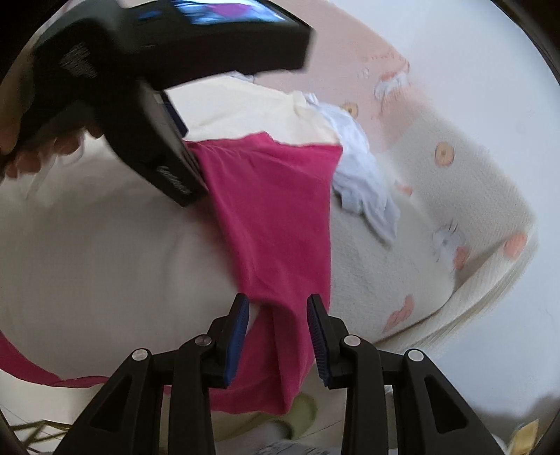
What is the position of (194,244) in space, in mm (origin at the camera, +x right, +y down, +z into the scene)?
(-62, 3, 149)

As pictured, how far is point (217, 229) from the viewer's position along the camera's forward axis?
0.161m

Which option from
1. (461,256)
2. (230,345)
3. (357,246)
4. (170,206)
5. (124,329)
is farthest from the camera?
(461,256)

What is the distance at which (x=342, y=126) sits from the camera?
0.382m

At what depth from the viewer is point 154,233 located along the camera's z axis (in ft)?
0.464

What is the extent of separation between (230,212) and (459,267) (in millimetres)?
463

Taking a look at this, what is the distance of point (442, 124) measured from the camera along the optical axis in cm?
38.5

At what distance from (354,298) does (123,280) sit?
195 mm

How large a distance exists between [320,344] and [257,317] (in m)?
0.073

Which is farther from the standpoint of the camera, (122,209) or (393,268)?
(393,268)

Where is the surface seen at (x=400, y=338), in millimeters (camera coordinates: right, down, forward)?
(234, 191, 340)

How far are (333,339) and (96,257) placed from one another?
0.160m

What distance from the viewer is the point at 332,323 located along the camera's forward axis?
0.283 feet

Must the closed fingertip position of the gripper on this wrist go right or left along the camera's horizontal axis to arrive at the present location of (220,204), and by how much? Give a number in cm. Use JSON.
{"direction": "left", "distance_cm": 4.3}

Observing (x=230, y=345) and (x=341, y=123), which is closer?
(x=230, y=345)

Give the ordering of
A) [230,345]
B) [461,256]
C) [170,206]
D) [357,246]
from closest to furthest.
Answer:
[230,345]
[170,206]
[357,246]
[461,256]

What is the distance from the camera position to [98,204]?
129 mm

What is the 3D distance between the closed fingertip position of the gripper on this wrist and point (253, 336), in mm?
35

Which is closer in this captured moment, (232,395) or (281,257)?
(232,395)

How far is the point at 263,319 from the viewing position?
0.472ft

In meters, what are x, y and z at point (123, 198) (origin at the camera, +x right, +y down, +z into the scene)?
(-0.129, -0.035, 0.141)

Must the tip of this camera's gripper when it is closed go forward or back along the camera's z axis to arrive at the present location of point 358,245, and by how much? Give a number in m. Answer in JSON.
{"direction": "forward", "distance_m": 0.107}

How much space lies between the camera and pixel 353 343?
0.071m

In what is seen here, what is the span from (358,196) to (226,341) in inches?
9.93

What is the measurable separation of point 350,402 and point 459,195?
50.9cm

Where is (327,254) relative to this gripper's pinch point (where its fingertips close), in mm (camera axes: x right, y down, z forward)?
(41, -24, 56)

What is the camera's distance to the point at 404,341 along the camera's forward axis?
33.6cm
